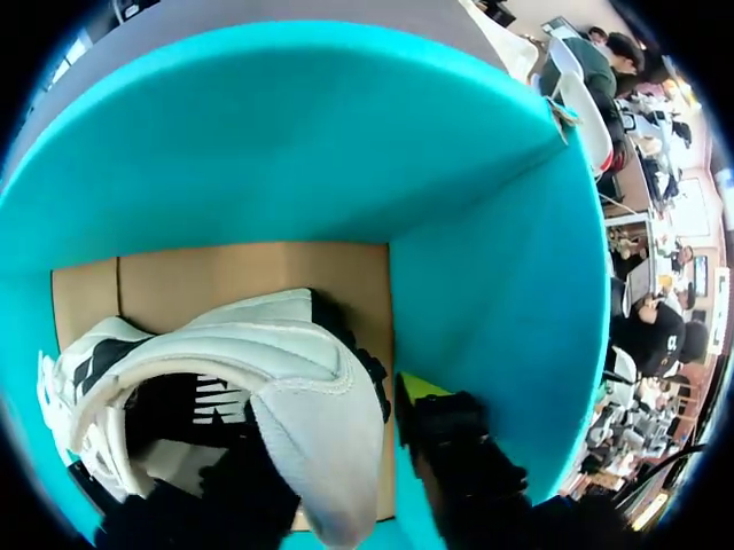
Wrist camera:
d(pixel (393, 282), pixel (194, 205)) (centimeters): 12.3
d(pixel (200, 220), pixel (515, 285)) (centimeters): 12.2
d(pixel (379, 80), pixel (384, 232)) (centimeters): 10.1
